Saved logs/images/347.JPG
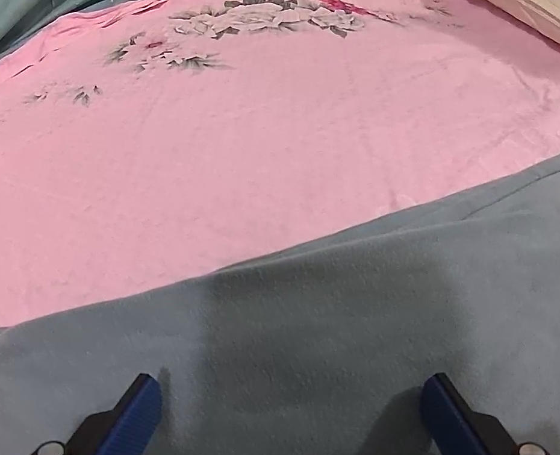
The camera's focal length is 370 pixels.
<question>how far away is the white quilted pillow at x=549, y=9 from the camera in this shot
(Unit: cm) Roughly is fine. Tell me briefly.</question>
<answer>Somewhere near 37 centimeters.</answer>
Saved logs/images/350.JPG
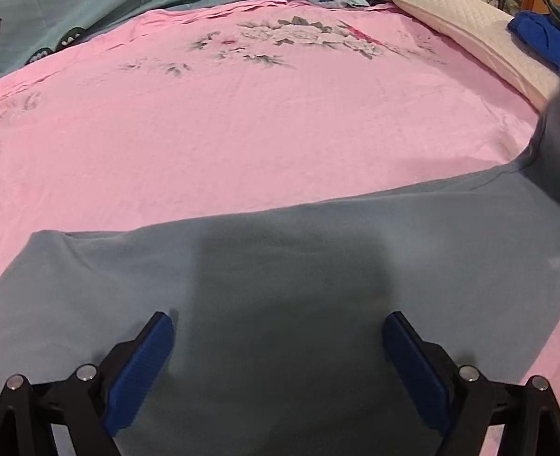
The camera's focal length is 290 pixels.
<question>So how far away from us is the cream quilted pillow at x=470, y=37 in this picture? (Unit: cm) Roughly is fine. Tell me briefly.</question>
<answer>About 41 centimeters.</answer>
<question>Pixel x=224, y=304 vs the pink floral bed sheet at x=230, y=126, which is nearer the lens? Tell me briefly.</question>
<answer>It's pixel x=224, y=304.</answer>
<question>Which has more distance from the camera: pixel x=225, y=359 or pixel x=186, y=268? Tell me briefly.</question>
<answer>Pixel x=186, y=268 sits farther back.</answer>
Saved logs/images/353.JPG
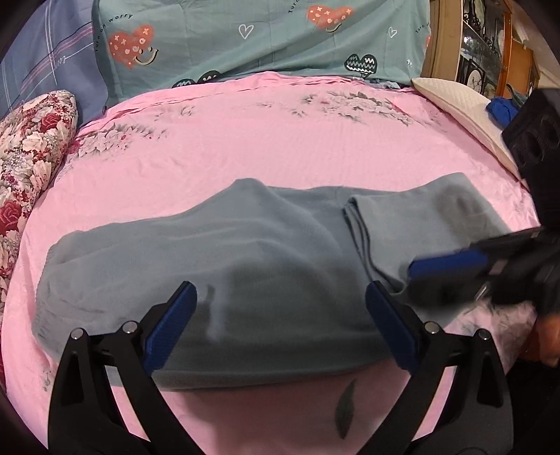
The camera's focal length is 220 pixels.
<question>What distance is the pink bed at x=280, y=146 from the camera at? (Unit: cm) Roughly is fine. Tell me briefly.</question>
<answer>The depth is 29 centimeters.</answer>
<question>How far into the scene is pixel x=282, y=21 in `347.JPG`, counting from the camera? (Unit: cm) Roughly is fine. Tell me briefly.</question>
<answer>I'd estimate 37 centimeters.</answer>
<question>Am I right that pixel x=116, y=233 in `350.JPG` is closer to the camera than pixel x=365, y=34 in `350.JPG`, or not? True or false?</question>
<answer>True.</answer>
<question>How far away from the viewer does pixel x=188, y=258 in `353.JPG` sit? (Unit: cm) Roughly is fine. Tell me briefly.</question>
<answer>The camera is 16 centimeters from pixel x=188, y=258 in `353.JPG`.</answer>
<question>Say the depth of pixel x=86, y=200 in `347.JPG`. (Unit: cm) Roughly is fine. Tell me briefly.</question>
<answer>About 20 centimeters.</answer>
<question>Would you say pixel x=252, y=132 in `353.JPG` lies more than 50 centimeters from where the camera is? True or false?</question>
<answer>False.</answer>
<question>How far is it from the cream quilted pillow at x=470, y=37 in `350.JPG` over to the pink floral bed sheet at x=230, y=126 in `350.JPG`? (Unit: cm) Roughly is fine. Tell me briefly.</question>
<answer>Roughly 60 centimeters in a straight line.</answer>
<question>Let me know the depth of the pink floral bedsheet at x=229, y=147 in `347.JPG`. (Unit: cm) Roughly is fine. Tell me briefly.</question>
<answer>It's roughly 22 centimeters from the lens.</answer>
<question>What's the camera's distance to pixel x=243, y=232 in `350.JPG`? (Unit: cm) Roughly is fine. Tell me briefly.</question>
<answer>Depth: 14 centimeters.</answer>
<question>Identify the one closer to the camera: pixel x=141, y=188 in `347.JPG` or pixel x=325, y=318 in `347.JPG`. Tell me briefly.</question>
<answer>Pixel x=325, y=318 in `347.JPG` sits closer.</answer>
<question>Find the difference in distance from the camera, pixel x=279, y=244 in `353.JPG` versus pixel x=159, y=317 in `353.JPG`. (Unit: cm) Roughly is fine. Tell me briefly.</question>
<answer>10 centimeters, approximately.</answer>
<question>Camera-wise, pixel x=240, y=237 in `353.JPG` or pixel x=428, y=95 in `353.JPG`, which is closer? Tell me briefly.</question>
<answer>Pixel x=240, y=237 in `353.JPG`, it seems.</answer>
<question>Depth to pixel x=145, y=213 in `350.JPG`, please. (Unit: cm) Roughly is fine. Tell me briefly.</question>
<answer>Roughly 16 centimeters from the viewpoint.</answer>
